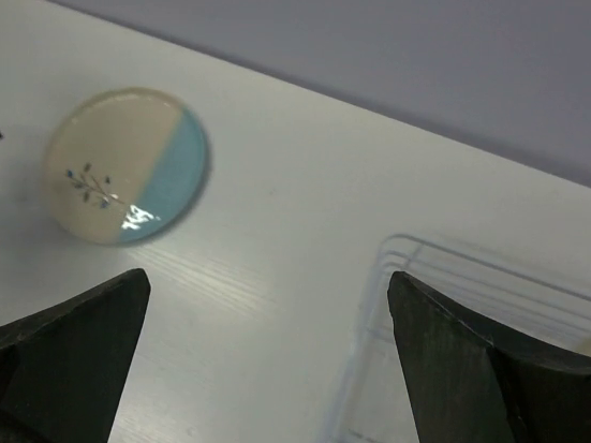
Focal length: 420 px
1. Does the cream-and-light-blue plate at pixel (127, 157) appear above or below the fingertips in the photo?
above
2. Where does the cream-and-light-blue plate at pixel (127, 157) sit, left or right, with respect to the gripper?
left
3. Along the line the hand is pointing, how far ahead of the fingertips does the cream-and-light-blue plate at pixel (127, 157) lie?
~31.4 cm
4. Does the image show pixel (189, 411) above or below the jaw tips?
below
